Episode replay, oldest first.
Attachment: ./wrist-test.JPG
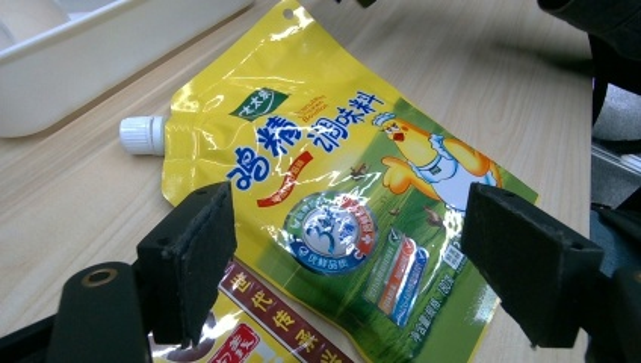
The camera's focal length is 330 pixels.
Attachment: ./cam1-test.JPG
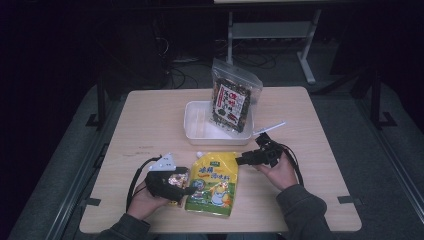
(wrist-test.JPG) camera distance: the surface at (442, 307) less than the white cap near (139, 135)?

Yep.

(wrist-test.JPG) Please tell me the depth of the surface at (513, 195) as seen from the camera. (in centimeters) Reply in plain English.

Roughly 8.9cm.

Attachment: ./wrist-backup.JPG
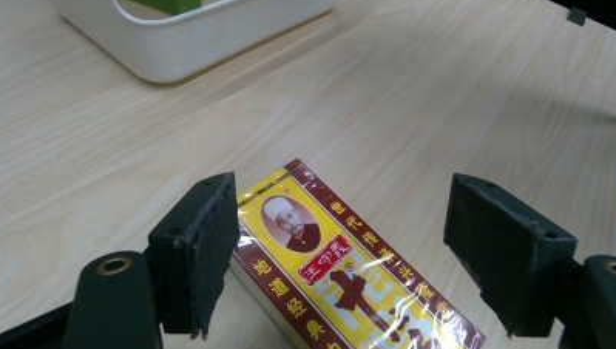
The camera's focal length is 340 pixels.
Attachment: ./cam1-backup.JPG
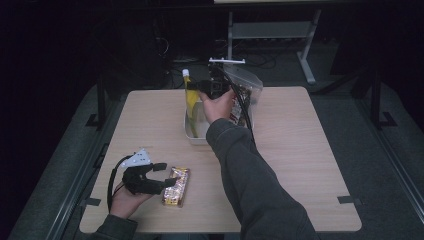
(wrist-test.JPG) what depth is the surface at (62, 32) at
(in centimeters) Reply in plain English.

It's about 15.1cm away.

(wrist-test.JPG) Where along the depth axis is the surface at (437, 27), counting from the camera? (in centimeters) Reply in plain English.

Depth: 29.9cm.

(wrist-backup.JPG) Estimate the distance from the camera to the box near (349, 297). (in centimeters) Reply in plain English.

Approximately 14.0cm.

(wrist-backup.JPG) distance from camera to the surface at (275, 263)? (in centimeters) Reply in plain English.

14.4cm from the camera.

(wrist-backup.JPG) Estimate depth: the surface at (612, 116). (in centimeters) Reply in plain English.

Estimated at 30.2cm.

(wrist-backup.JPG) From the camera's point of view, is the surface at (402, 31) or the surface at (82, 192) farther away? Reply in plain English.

Looks like the surface at (402, 31).

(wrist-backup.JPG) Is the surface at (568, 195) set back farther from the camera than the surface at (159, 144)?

Yep.

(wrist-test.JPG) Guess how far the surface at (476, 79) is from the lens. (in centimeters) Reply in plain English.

It's about 26.4cm away.

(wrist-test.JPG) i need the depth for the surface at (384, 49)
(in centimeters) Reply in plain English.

About 26.9cm.

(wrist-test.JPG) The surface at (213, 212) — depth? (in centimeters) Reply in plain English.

Roughly 7.8cm from the viewpoint.

